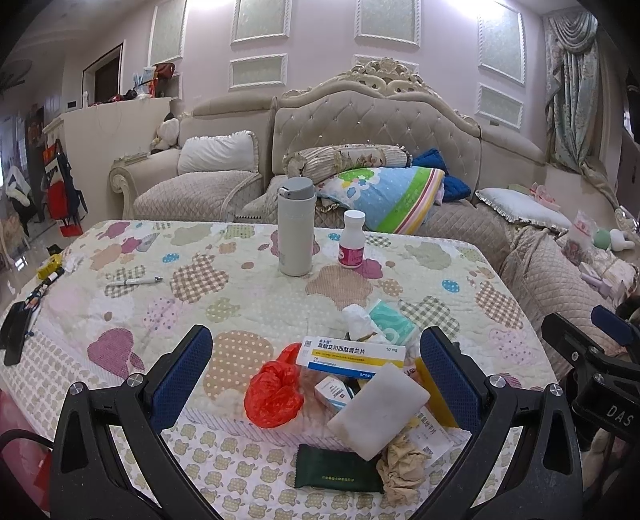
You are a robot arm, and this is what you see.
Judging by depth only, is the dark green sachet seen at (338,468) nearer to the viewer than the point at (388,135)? Yes
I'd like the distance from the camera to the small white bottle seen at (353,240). 456 millimeters.
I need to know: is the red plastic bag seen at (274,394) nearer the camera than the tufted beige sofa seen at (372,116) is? Yes
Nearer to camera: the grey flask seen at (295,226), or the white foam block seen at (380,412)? Looks like the white foam block.
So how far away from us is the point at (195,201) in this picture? 1140 millimeters or so.
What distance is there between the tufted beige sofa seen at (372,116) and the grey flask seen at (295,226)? They're about 1312 millimeters apart.
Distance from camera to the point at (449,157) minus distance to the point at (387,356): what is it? 1108 millimeters farther.
